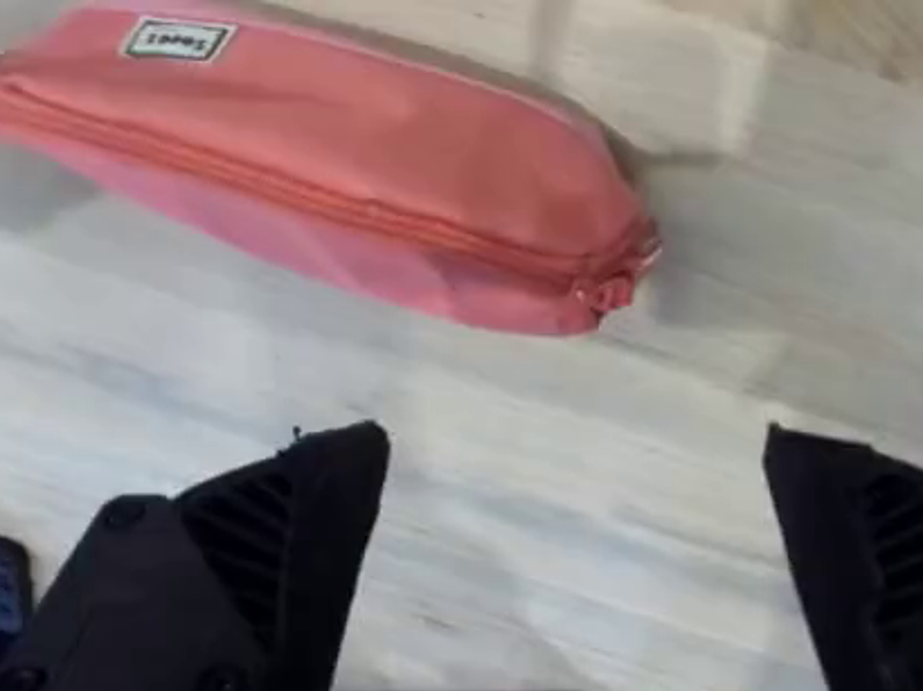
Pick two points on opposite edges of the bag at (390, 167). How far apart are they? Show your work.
True span ≈ 23.9 cm
Endpoints: (10, 47), (658, 253)
Apparent span = sqrt((658 - 10)^2 + (253 - 47)^2) = 680 px
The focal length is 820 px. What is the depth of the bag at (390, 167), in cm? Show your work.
Distance from the camera = focal length * true span / apparent span = 820 * 23.9 / 680 = 28.8 cm
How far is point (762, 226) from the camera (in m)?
0.328
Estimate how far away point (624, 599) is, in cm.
43.6
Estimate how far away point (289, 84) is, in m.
0.278
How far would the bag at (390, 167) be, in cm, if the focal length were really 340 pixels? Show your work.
Distance from the camera = focal length * true span / apparent span = 340 * 23.9 / 680 = 11.9 cm
